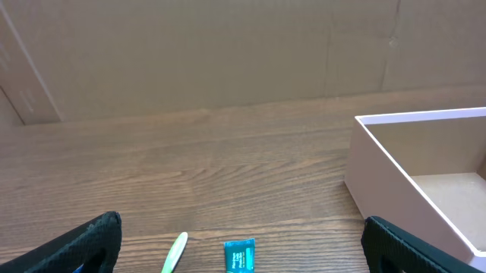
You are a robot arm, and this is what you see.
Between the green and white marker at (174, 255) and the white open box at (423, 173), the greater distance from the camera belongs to the white open box.
